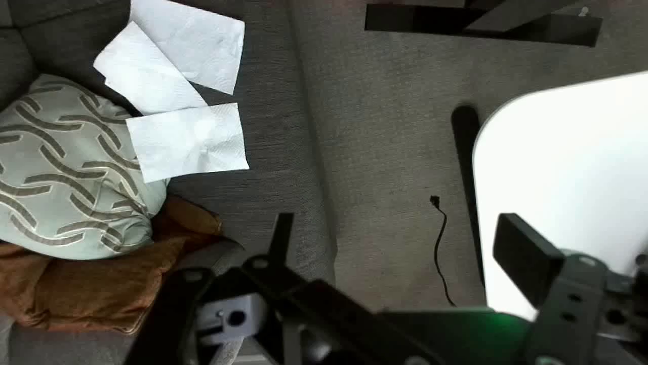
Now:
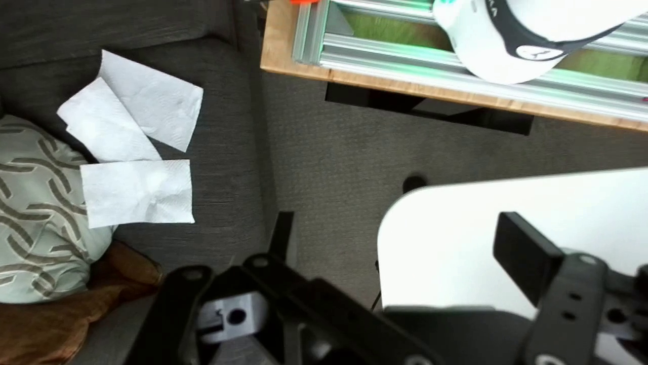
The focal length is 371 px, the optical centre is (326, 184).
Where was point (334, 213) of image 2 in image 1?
[379, 152]
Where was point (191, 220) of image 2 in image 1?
[246, 166]
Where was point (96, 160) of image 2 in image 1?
[140, 113]
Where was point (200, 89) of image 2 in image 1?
[241, 23]
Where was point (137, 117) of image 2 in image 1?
[177, 62]
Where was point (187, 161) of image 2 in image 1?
[235, 104]
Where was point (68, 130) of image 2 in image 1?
[106, 83]
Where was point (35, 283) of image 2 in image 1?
[104, 239]
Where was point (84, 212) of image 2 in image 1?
[137, 166]
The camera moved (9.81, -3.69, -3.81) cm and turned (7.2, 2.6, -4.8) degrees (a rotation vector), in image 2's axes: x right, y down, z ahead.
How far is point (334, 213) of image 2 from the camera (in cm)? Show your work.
In image 1: (379, 152)
Lens distortion: small
Without the rotation = (379, 152) rotated by (-7.2, -2.6, 4.8) degrees = (362, 203)
Shift in x = 362 - 334 = 28 px
Pixels from centre = 362 - 326 = 36 px
Depth = (focal length × move right - pixels from centre × move ahead) / shift = (371 × 9.81 - 36 × (-3.81)) / 28 = (3639.51 - (-137.16)) / 28 = 3776.67 / 28 = 134.9 cm
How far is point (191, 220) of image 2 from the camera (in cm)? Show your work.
In image 1: (246, 166)
Lens distortion: small
Without the rotation = (246, 166) rotated by (-7.2, -2.6, 4.8) degrees = (228, 205)
Shift in x = 228 - 191 = 37 px
Pixels from centre = 228 - 326 = -98 px
Depth = (focal length × move right - pixels from centre × move ahead) / shift = (371 × 9.81 - (-98) × (-3.81)) / 37 = (3639.51 - 373.38) / 37 = 3266.13 / 37 = 88.3 cm
